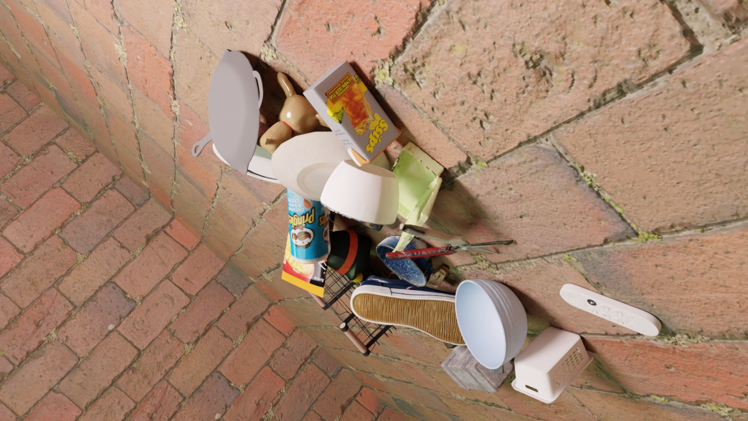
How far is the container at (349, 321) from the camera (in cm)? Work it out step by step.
Edge pixels: (325, 268), (382, 336)
True size ≈ 20.9 cm
Size in pixels = √((382 − 325)² + (336 − 268)²) = 89 px
Focal length ≈ 540 px
Depth = focal length × true size ÷ size in pixels = 540 × 20.9 ÷ 89 = 126.8 cm
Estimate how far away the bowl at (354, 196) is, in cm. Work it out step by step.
Edge pixels: (325, 183), (398, 206)
True size ≈ 11.0 cm
Size in pixels = √((398 − 325)² + (206 − 183)²) = 77 px
Depth = focal length × true size ÷ size in pixels = 540 × 11.0 ÷ 77 = 77.1 cm
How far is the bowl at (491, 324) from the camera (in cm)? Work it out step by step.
Edge pixels: (490, 279), (490, 369)
True size ≈ 15.0 cm
Size in pixels = 369 − 279 = 90 px
Depth = focal length × true size ÷ size in pixels = 540 × 15.0 ÷ 90 = 90.0 cm
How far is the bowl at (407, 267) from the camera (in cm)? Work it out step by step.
Edge pixels: (380, 259), (432, 259)
True size ≈ 9.5 cm
Size in pixels = 432 − 380 = 52 px
Depth = focal length × true size ÷ size in pixels = 540 × 9.5 ÷ 52 = 98.7 cm
